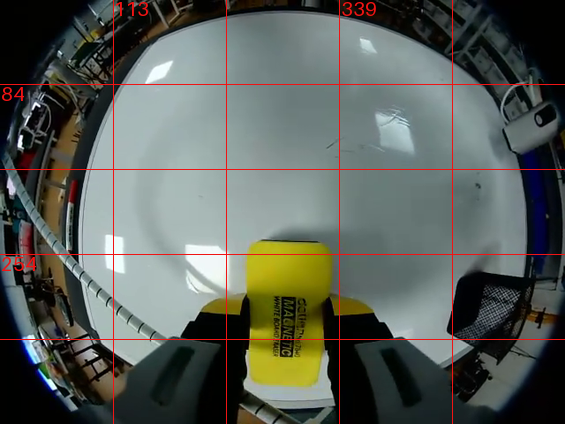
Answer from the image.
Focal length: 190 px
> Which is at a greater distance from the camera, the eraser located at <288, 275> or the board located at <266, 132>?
board
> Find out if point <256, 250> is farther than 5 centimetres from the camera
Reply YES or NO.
YES
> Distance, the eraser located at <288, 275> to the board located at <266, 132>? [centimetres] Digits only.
11.8
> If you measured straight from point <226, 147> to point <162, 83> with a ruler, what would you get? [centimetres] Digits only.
16.8
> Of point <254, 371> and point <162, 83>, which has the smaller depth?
point <254, 371>
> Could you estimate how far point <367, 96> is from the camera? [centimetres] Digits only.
15.5
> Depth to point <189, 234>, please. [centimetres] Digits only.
14.0
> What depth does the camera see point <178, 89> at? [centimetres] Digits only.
15.8
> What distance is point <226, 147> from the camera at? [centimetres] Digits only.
14.8
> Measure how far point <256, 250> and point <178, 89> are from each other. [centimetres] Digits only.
21.5
